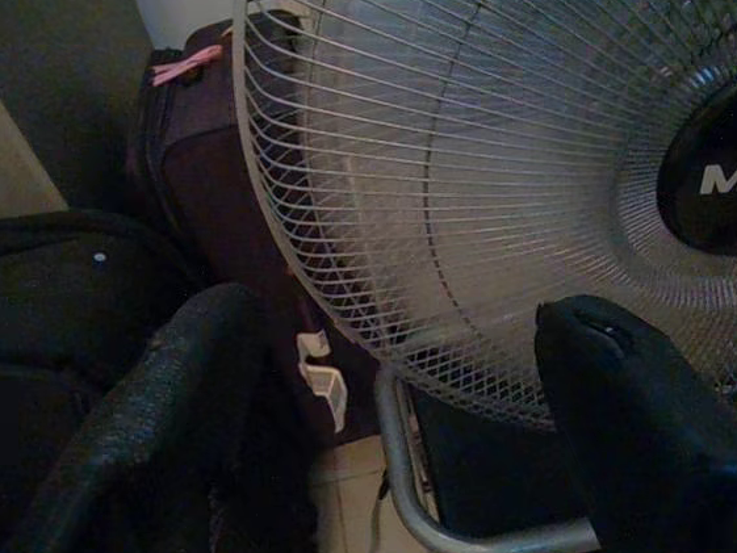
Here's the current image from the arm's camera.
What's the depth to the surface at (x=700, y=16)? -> 19.4 centimeters.
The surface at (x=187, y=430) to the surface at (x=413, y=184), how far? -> 20.3 centimeters.
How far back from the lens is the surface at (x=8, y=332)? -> 37.2 centimeters.
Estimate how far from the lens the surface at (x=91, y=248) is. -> 45.3 centimeters.
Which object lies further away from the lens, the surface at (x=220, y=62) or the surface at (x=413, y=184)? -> The surface at (x=220, y=62).
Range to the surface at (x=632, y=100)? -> 21.5 centimeters.
